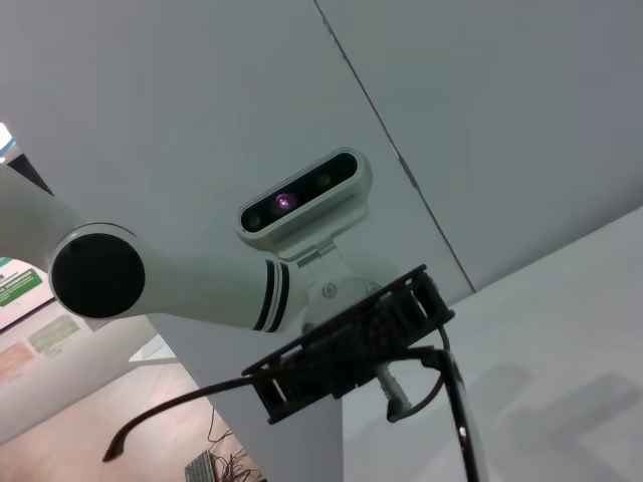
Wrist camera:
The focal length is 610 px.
- What distance is there between point column 467, row 356 and point column 374, row 432? I need it in cm. Number only.
= 13.3
- What distance is there between point column 532, row 181 and point column 510, row 115? I need it in cm. Number only.
= 8.9
- What distance is there between point column 522, row 389 and point column 99, row 378? I need it in cm. Number only.
= 356.0
- Figure out whether point column 374, row 432 or point column 532, row 181 is nearer the camera.
= point column 374, row 432
- Need to know the nearer one: point column 467, row 356 or point column 99, row 378.
= point column 467, row 356
- Which one is farther, camera-wise: point column 522, row 389 or point column 510, row 115?
= point column 510, row 115
- Camera distance of point column 217, row 158? I need it in cm. Number only.
= 71.7
